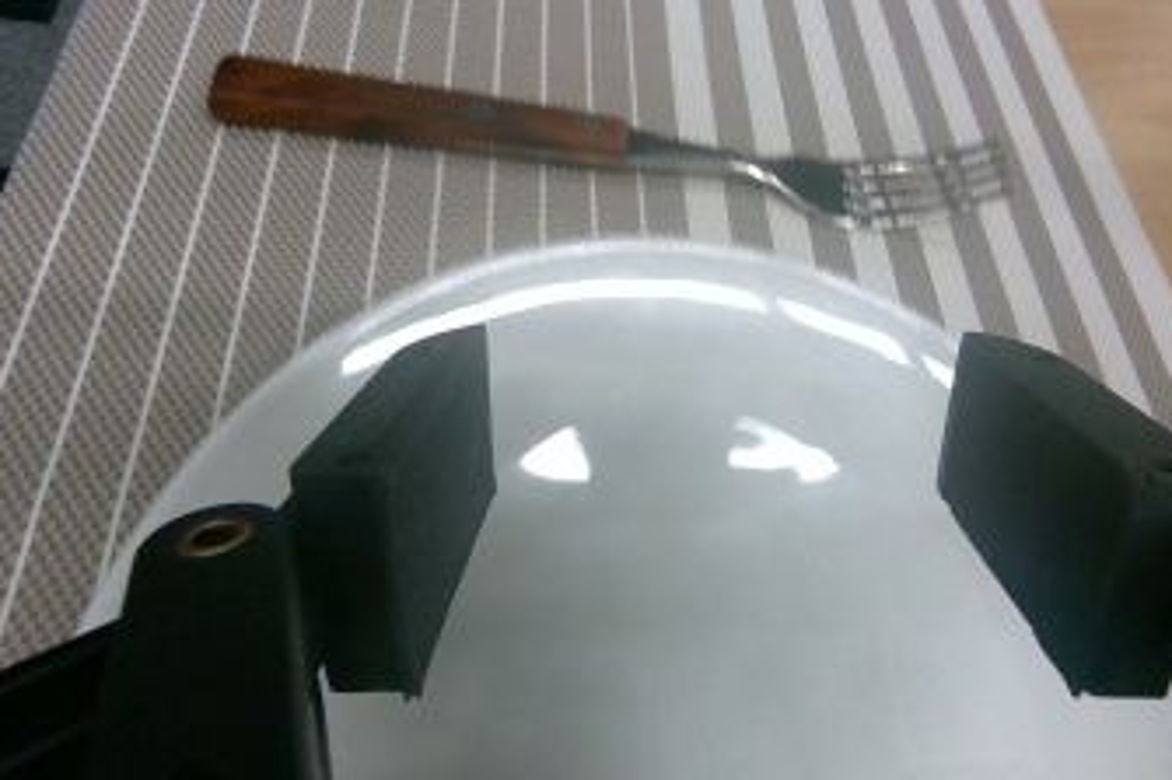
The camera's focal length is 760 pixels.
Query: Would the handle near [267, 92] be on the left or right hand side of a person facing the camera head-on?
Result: right
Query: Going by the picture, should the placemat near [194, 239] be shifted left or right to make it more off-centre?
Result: left
